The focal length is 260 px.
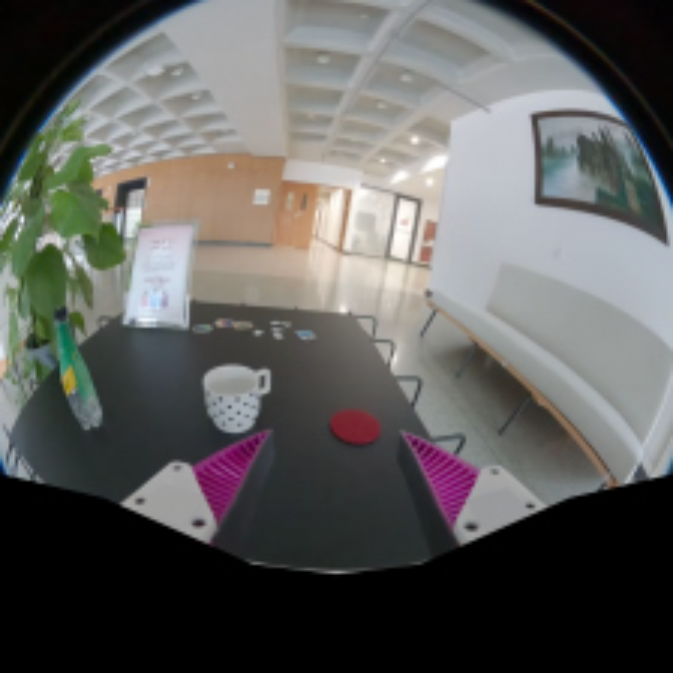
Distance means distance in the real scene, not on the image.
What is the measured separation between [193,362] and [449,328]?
2.437 m

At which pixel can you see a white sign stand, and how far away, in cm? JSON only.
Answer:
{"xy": [157, 277], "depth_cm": 65.0}

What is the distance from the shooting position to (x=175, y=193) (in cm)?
583.4

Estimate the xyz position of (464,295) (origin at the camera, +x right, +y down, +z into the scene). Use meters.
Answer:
(1.547, -0.485, 2.913)

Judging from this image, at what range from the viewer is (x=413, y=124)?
317.2 cm

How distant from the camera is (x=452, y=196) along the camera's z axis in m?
3.035

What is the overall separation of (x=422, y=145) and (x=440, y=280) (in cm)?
354.5

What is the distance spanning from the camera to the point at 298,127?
4.134 meters

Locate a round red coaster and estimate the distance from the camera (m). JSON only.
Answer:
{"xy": [356, 431], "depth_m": 0.431}

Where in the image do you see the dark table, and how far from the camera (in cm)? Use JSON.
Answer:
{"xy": [286, 482], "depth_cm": 31.4}

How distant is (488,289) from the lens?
2.449 meters

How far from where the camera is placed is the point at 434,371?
1.568m

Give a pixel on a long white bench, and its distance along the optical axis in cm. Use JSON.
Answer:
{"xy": [557, 338], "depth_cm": 123.6}

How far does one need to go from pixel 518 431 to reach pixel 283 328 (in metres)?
1.223

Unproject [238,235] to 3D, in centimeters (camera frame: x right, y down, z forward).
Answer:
(-281.0, -286.3, 678.9)

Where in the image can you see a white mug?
(232,395)

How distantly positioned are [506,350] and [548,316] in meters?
0.669

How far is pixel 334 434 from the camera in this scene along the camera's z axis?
42.1cm

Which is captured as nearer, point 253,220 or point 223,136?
point 223,136

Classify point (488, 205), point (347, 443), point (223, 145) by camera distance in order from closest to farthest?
point (347, 443) → point (488, 205) → point (223, 145)

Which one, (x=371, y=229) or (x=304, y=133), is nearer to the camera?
(x=304, y=133)

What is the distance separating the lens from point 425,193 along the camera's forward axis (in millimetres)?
6875

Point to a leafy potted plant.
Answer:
[46, 256]
